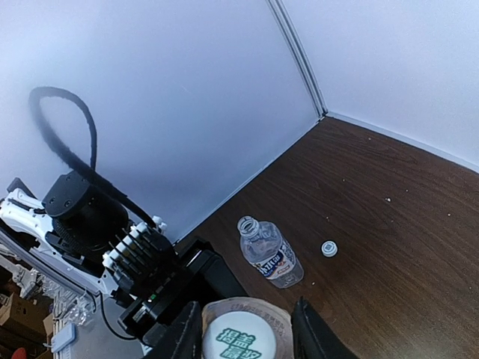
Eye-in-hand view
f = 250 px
<question>Determine the vector, in inches, from the camera's origin to the bottle, with components along x forward, y left, z up.</question>
<answer>(14.8, -1.5, -4.5)</answer>
